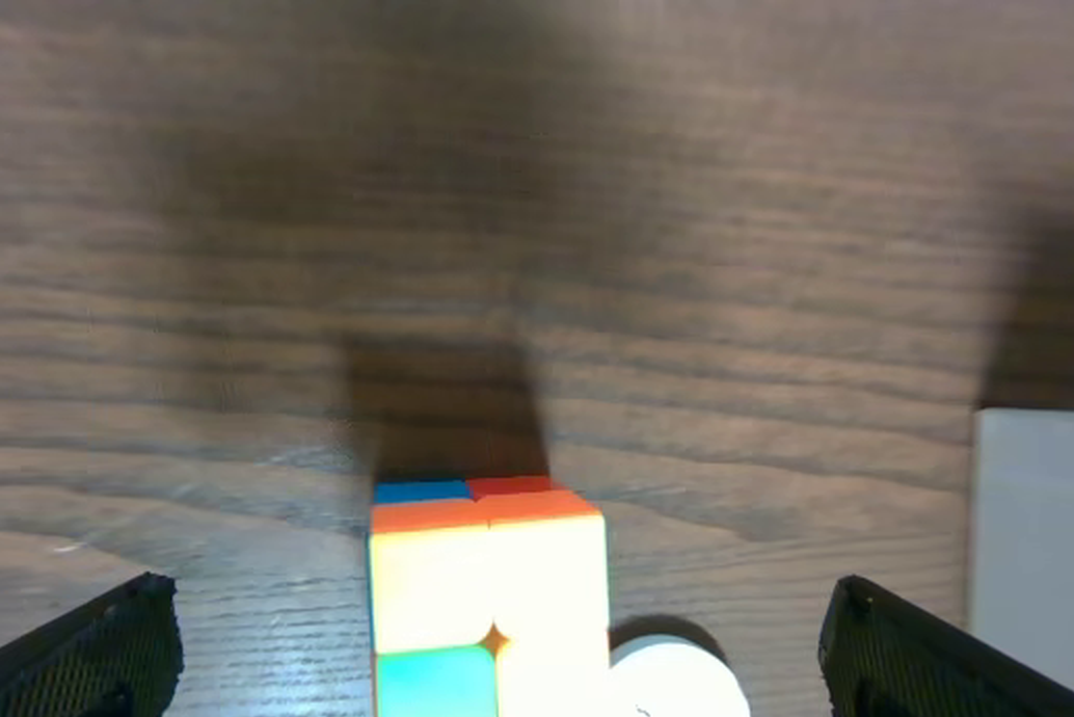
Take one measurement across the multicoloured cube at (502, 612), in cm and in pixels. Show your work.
Real span: about 4.9 cm
Edges: (371, 618), (608, 608)
Span in the image = sqrt((608 - 371)^2 + (618 - 608)^2) = 237 px
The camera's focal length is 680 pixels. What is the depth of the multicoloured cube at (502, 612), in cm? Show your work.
Depth = focal length * real span / span in the image = 680 * 4.9 / 237 = 14.1 cm
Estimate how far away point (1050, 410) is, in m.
0.217
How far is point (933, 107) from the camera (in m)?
0.209
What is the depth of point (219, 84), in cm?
17.6
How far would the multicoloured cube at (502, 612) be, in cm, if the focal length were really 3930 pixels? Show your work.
Depth = focal length * real span / span in the image = 3930 * 4.9 / 237 = 81.3 cm
